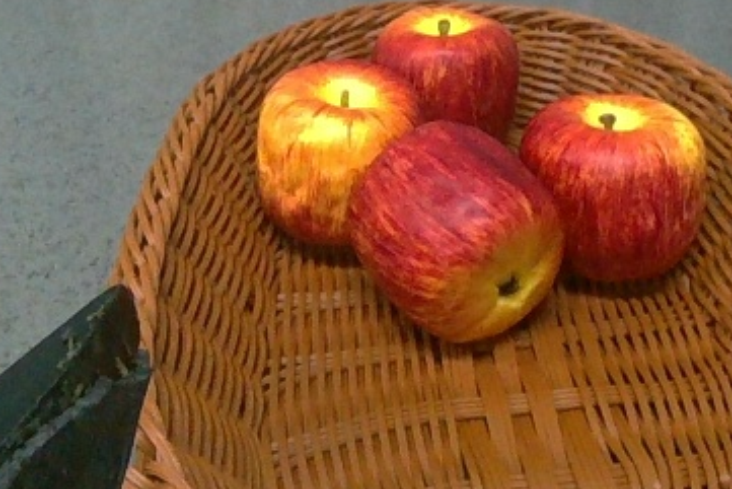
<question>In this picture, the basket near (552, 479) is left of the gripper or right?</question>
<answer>right</answer>
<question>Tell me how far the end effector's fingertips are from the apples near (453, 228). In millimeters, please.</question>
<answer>153 mm</answer>
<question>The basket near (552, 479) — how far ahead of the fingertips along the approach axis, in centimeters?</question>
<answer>7.8 cm</answer>
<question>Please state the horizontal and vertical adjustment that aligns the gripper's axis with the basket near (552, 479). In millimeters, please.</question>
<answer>39 mm right, 141 mm down</answer>
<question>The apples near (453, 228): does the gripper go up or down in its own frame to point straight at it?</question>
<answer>down</answer>
